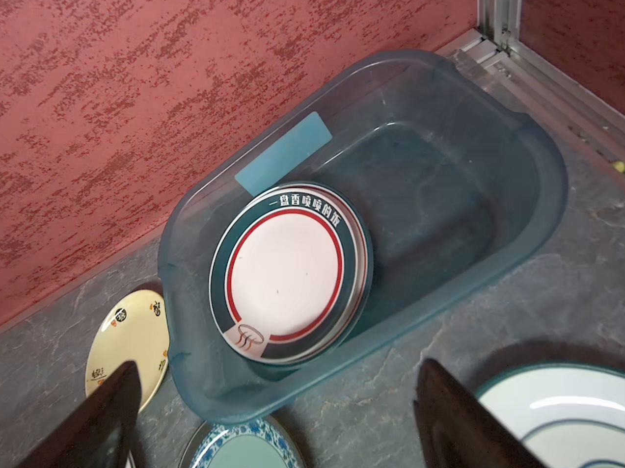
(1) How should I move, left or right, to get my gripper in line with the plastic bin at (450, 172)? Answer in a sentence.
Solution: Relative to the gripper, the plastic bin is on the right.
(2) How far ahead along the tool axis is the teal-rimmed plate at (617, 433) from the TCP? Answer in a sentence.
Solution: Depth-wise, along the approach, the teal-rimmed plate at (617, 433) lies in front of the fingers by 2.4 inches.
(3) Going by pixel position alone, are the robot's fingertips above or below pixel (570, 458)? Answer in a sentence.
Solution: The robot's fingertips appear above pixel (570, 458) in the image.
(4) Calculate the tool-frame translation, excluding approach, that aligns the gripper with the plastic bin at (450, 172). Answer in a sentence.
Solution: The in-plane displacement from the gripper axis to the plastic bin at (450, 172) amounts to 7.6 inches to the right and 2.0 inches down.
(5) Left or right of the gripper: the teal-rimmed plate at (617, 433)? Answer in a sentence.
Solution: Relative to the gripper, the teal-rimmed plate at (617, 433) is on the right.
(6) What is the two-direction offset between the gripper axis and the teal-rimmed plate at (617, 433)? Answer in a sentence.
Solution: To center the teal-rimmed plate at (617, 433) on the tool axis, the gripper moves 8.9 inches to the right and 5.5 inches down.
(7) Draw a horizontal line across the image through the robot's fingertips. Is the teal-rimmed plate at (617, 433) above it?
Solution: No.
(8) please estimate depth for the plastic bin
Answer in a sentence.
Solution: The plastic bin has a depth from the camera of 13.8 inches.
